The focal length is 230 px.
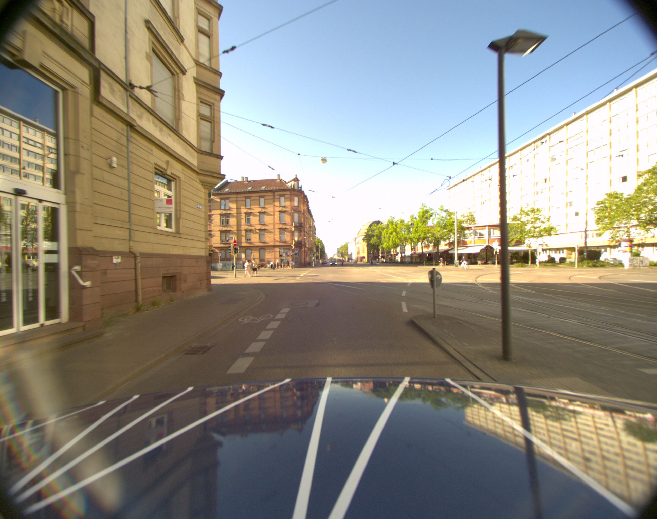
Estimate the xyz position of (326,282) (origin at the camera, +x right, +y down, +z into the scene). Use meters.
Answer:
(-0.23, 1.39, 15.92)

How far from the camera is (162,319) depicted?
659 centimetres

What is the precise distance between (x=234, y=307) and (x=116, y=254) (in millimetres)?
3690

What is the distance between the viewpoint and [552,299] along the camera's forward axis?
10712 millimetres

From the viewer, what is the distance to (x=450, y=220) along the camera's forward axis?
4909 centimetres

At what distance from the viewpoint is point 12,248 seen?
3.63 m

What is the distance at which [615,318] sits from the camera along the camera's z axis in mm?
7110

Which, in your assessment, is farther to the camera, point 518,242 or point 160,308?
point 518,242

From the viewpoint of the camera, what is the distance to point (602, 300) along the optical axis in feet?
33.7

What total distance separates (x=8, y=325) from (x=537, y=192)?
96.9 metres

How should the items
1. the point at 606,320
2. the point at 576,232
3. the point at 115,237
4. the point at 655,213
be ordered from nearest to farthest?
the point at 115,237
the point at 606,320
the point at 655,213
the point at 576,232

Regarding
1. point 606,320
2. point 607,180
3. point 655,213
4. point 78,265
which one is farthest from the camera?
point 607,180

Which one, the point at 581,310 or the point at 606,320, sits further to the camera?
the point at 581,310

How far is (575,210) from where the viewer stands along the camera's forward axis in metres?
59.3

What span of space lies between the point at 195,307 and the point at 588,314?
533 inches

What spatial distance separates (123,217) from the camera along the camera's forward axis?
6.38 metres

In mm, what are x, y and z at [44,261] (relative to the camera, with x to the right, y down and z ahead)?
(-6132, -13, 4963)

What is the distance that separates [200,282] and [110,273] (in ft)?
14.3

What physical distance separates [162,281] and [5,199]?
4841 millimetres

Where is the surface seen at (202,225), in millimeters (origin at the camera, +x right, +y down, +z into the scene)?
(-5821, -1683, 10549)

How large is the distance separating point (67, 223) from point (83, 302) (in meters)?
1.49

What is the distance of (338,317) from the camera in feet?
27.5

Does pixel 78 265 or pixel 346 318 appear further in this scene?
pixel 346 318
